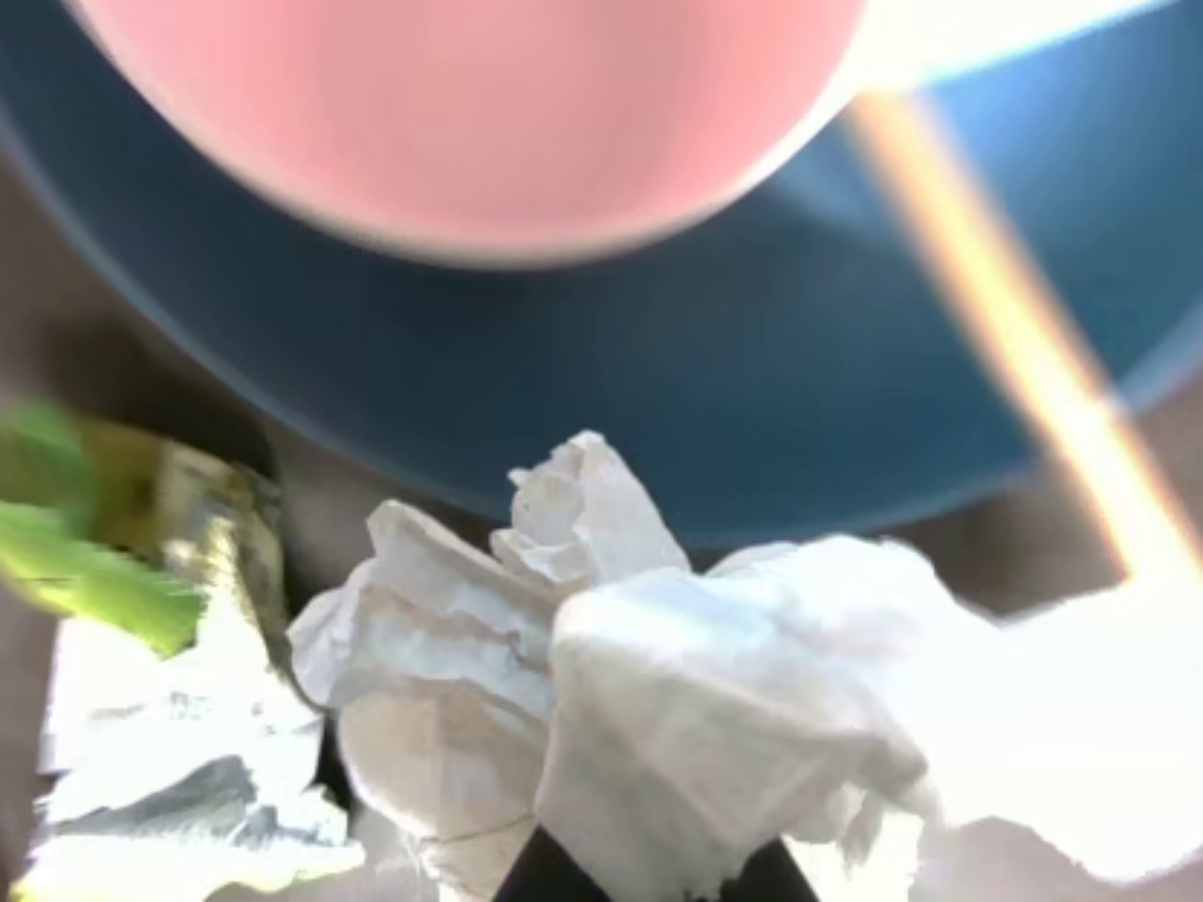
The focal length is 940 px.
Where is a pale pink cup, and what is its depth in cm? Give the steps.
Position in the image: (383, 122)
Edges: (148, 99), (845, 99)
Apparent size = 845 - 148 = 697 px
Actual size ≈ 5.7 cm
Depth = focal length * actual size / apparent size = 940 * 5.7 / 697 = 7.7 cm
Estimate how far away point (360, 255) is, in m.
0.147
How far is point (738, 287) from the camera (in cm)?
16.5
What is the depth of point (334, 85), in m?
0.078
